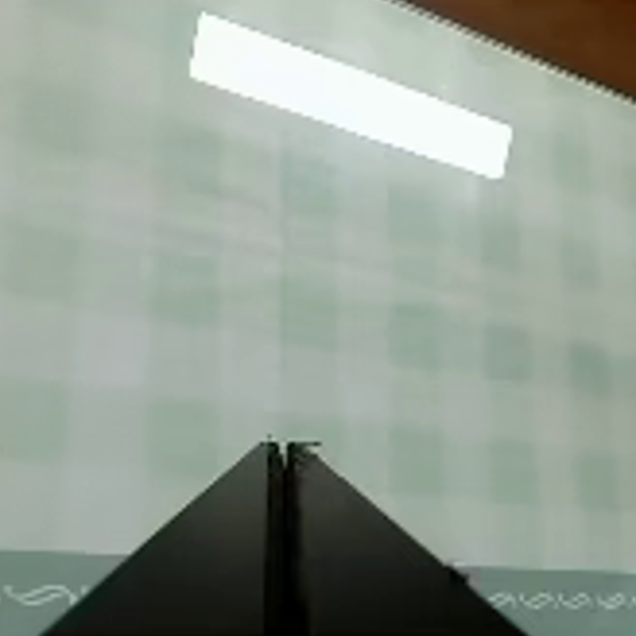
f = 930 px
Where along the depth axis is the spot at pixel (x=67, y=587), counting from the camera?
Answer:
42 centimetres
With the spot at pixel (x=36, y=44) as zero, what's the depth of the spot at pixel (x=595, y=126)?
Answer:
25 centimetres
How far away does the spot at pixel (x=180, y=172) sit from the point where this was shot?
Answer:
51 centimetres
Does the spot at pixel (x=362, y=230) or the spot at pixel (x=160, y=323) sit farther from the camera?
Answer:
the spot at pixel (x=362, y=230)
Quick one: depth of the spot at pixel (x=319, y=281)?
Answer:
54 centimetres
